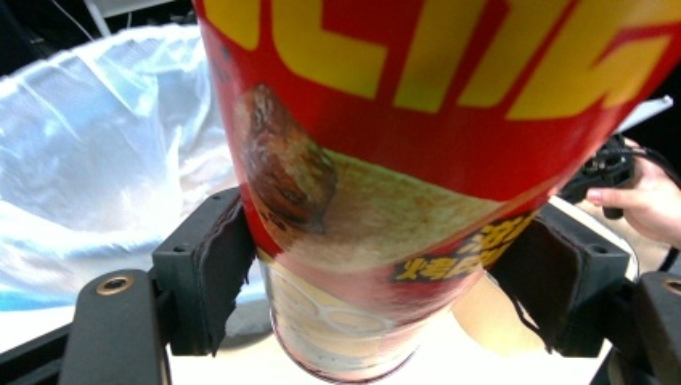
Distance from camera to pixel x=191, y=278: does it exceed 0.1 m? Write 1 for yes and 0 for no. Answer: 0
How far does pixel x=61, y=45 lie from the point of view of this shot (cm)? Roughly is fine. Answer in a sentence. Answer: The range from the camera to pixel x=61, y=45 is 179 cm.
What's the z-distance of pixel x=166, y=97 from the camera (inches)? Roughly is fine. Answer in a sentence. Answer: From where the picture was taken, pixel x=166, y=97 is about 14 in away.
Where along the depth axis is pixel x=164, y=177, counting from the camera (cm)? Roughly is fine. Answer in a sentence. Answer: From where the picture was taken, pixel x=164, y=177 is about 38 cm away.
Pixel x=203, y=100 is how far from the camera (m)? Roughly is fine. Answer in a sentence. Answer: The camera is separated from pixel x=203, y=100 by 0.36 m.
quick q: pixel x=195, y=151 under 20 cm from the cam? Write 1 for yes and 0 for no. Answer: 0
